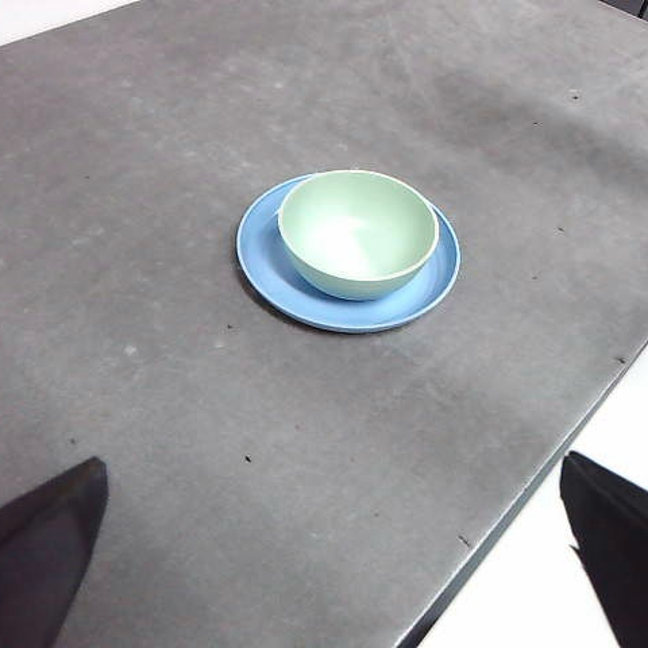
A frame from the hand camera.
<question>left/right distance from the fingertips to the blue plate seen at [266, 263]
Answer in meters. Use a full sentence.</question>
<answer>The left/right gap between the gripper fingers and the blue plate seen at [266, 263] measures 0.064 m to the left.</answer>
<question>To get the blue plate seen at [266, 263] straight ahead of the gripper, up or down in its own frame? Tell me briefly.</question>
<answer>It's down.</answer>
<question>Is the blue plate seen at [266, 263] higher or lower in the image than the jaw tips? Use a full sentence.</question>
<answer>The blue plate seen at [266, 263] is higher in the image.</answer>
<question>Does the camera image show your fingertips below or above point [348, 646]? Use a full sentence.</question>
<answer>In the camera image, the fingertips are above point [348, 646].</answer>
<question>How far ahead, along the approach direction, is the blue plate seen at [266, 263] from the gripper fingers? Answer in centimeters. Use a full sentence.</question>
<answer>Depth-wise, along the approach, the blue plate seen at [266, 263] lies in front of the fingers by 42.5 cm.</answer>
